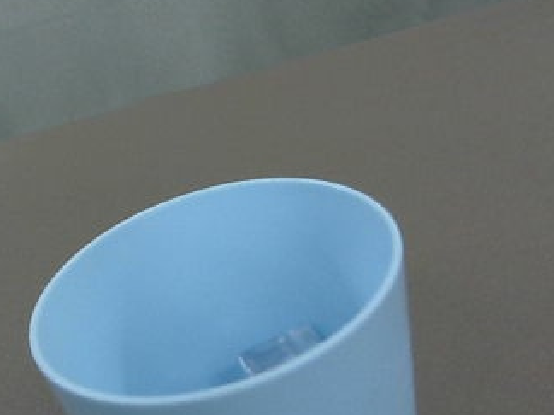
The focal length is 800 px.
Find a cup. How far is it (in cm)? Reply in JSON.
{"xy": [219, 342], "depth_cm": 20.4}
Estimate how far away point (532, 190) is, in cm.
30.7
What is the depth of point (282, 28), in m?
1.092
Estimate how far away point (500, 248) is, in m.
0.280
